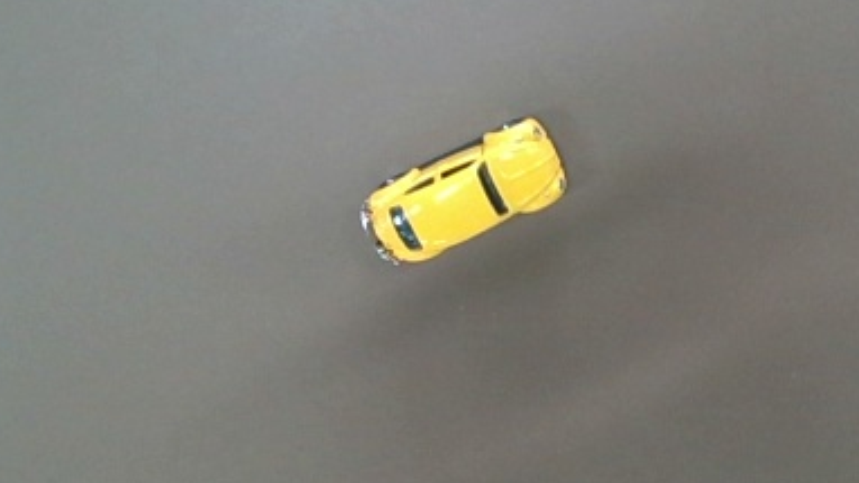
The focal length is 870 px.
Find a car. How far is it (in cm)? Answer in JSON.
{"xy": [464, 192], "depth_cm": 44.3}
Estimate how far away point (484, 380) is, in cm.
50.2
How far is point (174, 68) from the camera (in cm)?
44.8
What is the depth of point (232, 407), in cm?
49.5
